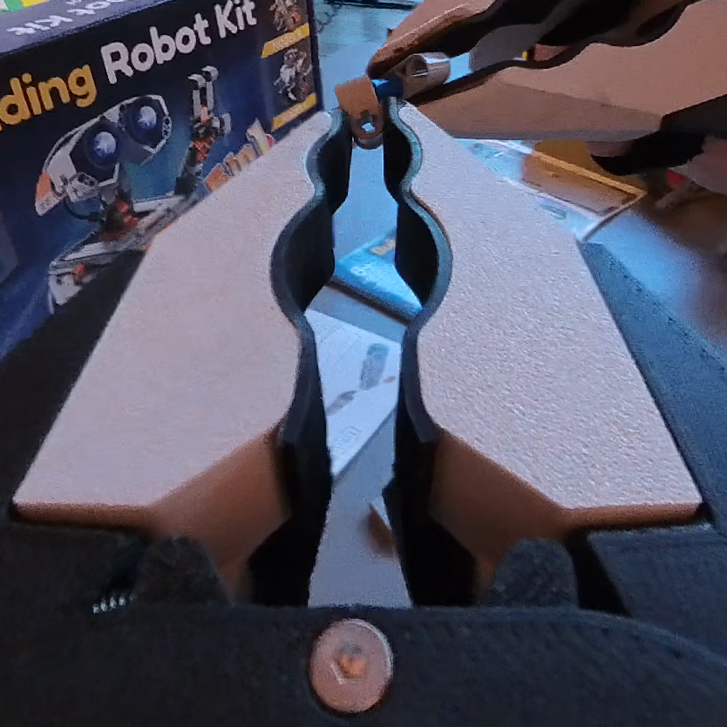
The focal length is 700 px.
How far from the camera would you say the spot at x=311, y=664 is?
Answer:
The spot at x=311, y=664 sits about 5.9 cm away.
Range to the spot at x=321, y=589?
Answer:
It's 34.7 cm away.
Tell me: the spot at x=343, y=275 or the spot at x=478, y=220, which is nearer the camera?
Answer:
That's the spot at x=478, y=220.
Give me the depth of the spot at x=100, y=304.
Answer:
About 8.8 cm.
